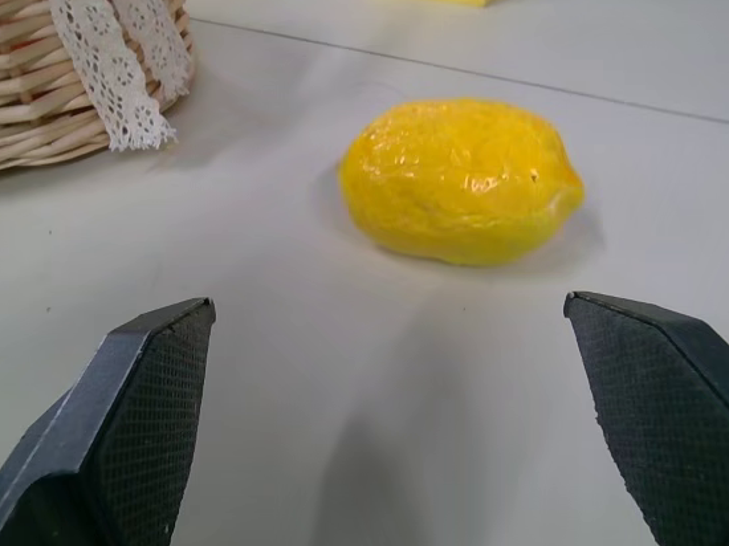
Query: Please work out how wide the lemon is.
Result: about 7.7 centimetres
Query: what depth is the lemon at
Result: about 15.5 centimetres
